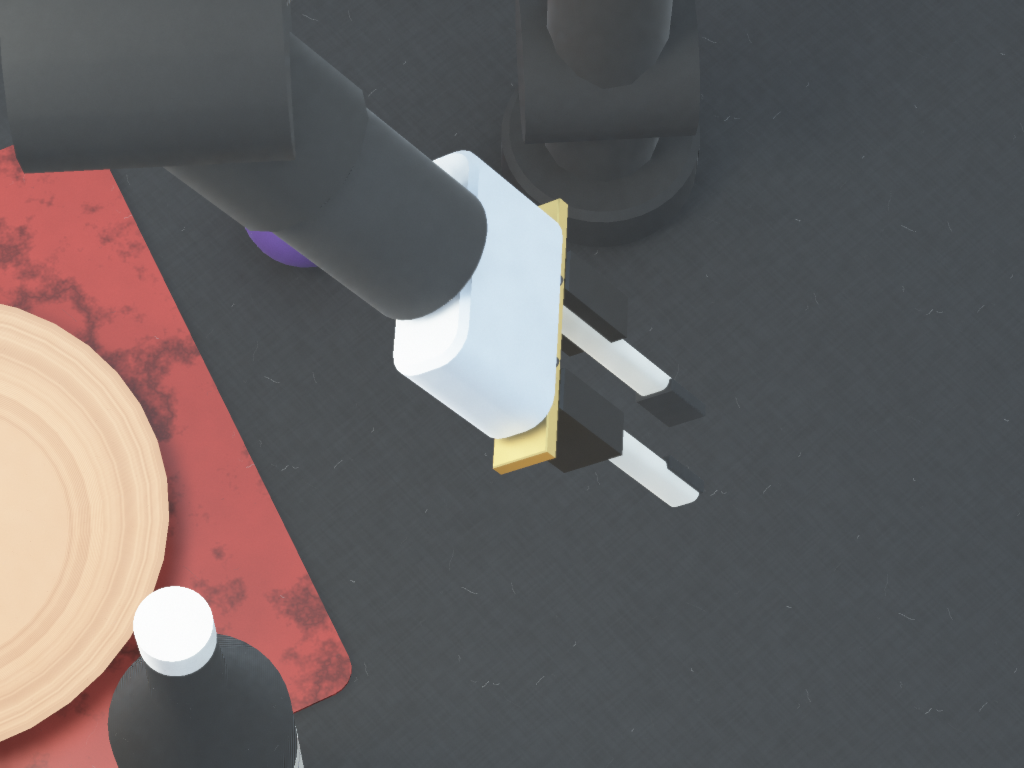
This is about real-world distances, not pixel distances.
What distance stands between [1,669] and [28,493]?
0.305 feet

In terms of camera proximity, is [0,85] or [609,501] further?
[0,85]

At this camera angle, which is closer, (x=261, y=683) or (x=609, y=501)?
(x=261, y=683)

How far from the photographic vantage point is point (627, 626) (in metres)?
1.44

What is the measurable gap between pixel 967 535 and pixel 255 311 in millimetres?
374

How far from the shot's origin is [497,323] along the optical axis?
1.01 metres

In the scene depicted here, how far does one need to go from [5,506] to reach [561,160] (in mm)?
326

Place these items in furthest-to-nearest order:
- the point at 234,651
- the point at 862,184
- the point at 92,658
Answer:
the point at 862,184 > the point at 92,658 > the point at 234,651

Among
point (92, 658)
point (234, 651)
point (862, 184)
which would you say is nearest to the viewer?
point (234, 651)

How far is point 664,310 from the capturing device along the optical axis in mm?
1510

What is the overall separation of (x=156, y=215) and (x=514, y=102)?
0.635 ft

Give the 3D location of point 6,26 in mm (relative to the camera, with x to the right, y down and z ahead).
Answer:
(-150, -106, 882)

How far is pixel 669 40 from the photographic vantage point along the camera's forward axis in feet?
4.64

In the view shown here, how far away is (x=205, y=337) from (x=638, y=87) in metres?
0.26

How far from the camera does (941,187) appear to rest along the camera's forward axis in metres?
1.54

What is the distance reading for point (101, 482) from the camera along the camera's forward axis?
145.5 centimetres

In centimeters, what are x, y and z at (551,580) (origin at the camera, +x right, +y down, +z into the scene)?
(1.9, 9.6, 144.9)

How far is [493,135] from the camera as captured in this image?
1552mm

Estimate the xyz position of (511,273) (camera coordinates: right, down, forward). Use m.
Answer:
(0.000, -0.038, 1.027)

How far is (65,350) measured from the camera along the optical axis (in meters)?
1.47

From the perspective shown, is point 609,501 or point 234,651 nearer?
point 234,651

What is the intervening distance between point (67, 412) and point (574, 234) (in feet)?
0.89

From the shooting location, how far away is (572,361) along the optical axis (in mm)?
1498
